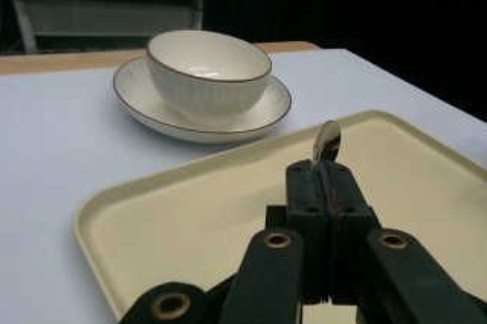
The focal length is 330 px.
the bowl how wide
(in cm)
10.2 cm
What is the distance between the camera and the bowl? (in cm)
35.5 cm
